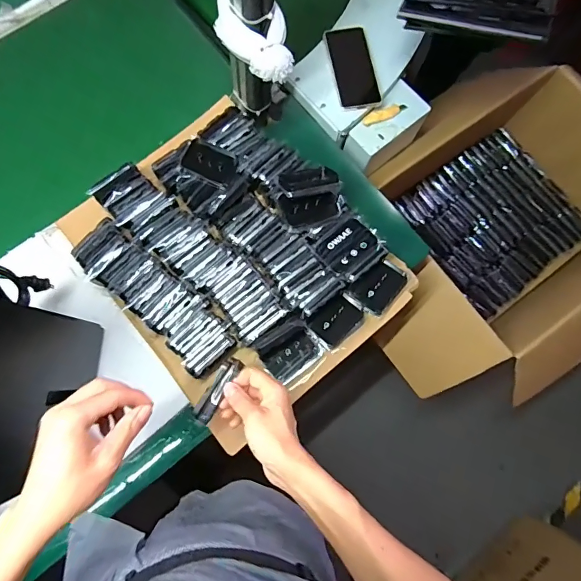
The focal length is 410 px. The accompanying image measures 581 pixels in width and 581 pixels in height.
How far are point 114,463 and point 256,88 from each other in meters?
0.58

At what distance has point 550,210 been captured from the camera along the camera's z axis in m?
1.06

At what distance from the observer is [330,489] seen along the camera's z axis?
42.8 centimetres

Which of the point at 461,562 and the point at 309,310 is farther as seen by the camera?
the point at 461,562

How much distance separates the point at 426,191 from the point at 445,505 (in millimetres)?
1127

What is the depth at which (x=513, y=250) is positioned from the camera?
1039 mm

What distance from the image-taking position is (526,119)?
1.04 meters

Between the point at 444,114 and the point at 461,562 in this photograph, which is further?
the point at 461,562

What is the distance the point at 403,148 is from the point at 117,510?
83.6cm

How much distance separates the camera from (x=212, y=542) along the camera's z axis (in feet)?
1.38

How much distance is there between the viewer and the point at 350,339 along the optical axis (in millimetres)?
655

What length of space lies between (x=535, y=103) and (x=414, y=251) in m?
0.61

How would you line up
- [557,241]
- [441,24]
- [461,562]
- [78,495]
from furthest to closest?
1. [461,562]
2. [557,241]
3. [441,24]
4. [78,495]

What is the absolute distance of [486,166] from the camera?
3.528 feet

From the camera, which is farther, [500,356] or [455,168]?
[455,168]

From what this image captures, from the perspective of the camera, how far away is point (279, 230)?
2.122 feet

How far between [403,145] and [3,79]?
842 mm

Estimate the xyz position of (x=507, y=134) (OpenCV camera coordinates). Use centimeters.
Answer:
(56.9, -41.4, 108.7)

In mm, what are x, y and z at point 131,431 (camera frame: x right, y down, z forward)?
(-152, 134, 388)

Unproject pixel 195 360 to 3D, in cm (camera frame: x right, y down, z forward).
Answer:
(-14.4, 10.4, 61.0)

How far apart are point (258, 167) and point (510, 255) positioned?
2.334 feet

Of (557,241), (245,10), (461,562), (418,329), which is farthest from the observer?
(461,562)

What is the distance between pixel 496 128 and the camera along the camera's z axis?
1068 mm
